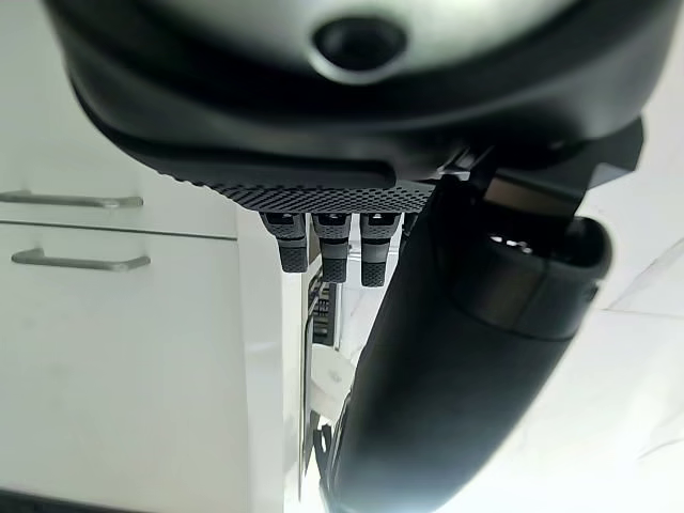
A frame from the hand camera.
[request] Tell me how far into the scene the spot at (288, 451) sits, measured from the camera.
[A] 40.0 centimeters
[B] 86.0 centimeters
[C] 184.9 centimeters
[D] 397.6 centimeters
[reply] [A] 40.0 centimeters
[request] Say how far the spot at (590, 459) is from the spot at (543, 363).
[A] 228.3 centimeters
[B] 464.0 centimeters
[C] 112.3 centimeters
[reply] [C] 112.3 centimeters
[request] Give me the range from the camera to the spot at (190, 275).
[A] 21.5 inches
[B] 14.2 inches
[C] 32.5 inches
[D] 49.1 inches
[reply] [B] 14.2 inches
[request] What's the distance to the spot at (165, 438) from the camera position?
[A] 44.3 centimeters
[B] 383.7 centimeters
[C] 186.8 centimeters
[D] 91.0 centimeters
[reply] [A] 44.3 centimeters
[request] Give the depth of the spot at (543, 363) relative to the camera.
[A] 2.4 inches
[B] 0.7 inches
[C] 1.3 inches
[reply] [A] 2.4 inches
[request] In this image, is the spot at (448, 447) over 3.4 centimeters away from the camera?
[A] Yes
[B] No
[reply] [A] Yes
